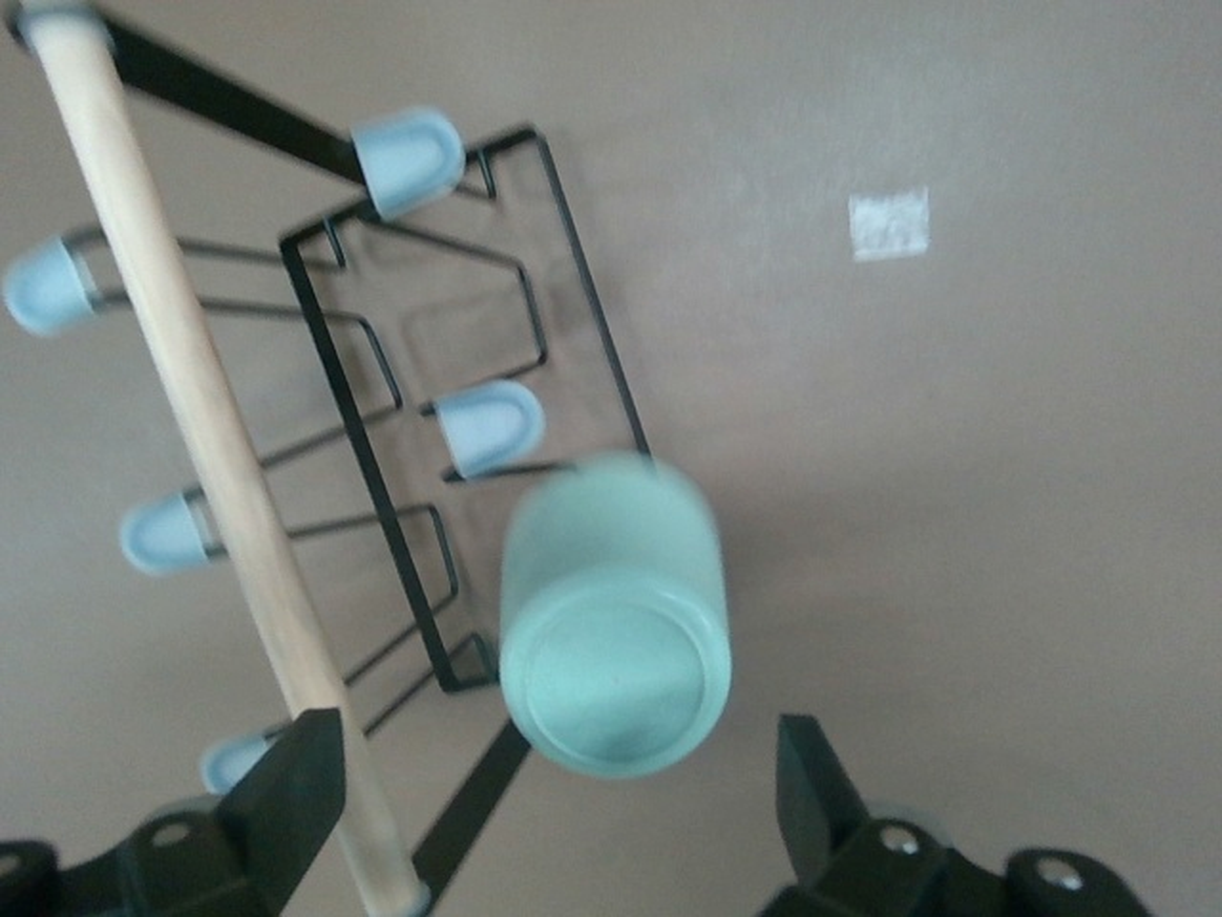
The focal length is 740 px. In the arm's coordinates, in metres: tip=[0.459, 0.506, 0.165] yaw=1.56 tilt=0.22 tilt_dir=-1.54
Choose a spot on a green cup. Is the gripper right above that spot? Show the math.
Green cup: pixel (613, 623)
Going straight down, the gripper lands at: (596, 679)
Gap right in the picture ≈ 0.004 m
Gap up in the picture ≈ 0.015 m
Picture right, in the arm's axes = (cos(yaw), sin(yaw)) = (cos(1.56), sin(1.56)) = (0.011, 1.000)
Picture up, in the arm's axes = (-sin(yaw), cos(yaw)) = (-1.000, 0.011)
Move = gap right × picture right + gap up × picture up = 0.004 × (0.011, 1.000) + 0.015 × (-1.000, 0.011) = (-0.015, 0.004) m
Goal = tip + move = (0.459, 0.506) + (-0.015, 0.004) = (0.444, 0.510) m
Length of the move = √((-0.015)² + 0.004²) = 0.016 m
Lined up (within 0.02 m)? 0.016 < 0.02, so yes
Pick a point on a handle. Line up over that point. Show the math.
Handle: pixel (222, 451)
Going straight down, the gripper lands at: (596, 679)
Gap right in the picture ≈ -0.080 m
Gap up in the picture ≈ 0.061 m
Picture right, in the arm's axes = (cos(yaw), sin(yaw)) = (cos(1.56), sin(1.56)) = (0.011, 1.000)
Picture up, in the arm's axes = (-sin(yaw), cos(yaw)) = (-1.000, 0.011)
Move = gap right × picture right + gap up × picture up = -0.080 × (0.011, 1.000) + 0.061 × (-1.000, 0.011) = (-0.062, -0.079) m
Goal = tip + move = (0.459, 0.506) + (-0.062, -0.079) = (0.397, 0.427) m
Length of the move = √((-0.062)² + (-0.079)²) = 0.100 m
Lined up to begin with (within 0.02 m)? 0.100 ≥ 0.02, so no
